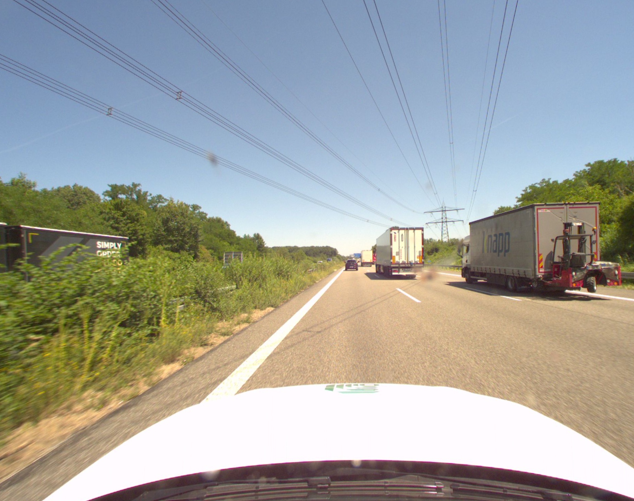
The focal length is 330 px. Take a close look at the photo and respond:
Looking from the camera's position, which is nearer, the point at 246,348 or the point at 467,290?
the point at 246,348

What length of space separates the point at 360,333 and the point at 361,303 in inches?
191

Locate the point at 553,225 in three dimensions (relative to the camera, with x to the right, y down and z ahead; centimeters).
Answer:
(859, -91, 1134)

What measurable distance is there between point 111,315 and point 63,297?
0.62 m

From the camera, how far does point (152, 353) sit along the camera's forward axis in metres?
5.13

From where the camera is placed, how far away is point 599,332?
617cm

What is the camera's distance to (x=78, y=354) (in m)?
4.33

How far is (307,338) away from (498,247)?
1288cm

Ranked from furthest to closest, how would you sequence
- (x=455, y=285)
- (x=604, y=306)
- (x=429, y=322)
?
(x=455, y=285) → (x=604, y=306) → (x=429, y=322)

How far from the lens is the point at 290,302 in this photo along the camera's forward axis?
12549 millimetres

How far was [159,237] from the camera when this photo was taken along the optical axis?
53992 millimetres

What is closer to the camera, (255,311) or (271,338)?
(271,338)

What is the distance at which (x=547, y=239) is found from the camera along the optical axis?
11.5 meters

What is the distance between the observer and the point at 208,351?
5.89 meters

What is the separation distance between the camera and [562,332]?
6279 mm

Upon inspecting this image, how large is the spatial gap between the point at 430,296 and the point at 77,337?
38.6 feet

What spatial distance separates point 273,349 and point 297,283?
12.5 m

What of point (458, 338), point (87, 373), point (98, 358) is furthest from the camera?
point (458, 338)

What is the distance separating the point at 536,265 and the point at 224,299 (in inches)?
453

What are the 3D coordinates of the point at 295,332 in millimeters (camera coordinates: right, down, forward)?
(-412, 1710, 7105)

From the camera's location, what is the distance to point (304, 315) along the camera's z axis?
9.42 m

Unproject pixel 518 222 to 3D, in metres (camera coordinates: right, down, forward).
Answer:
(8.75, -1.18, 13.70)
